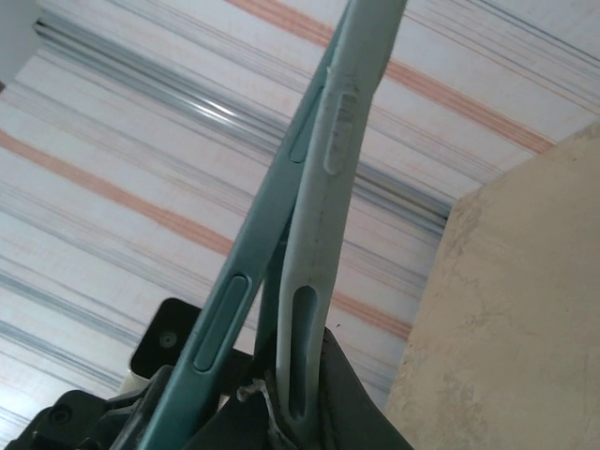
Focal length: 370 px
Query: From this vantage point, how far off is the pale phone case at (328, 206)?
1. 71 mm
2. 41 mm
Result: 1
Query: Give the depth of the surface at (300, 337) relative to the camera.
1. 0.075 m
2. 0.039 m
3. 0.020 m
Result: 1
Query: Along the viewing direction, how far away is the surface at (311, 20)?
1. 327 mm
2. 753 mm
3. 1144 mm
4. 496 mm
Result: 4
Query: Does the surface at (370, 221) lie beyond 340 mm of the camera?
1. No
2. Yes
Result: 2
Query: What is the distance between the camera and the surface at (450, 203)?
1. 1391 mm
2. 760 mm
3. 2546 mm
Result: 2
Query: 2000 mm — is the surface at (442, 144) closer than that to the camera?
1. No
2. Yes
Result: 2
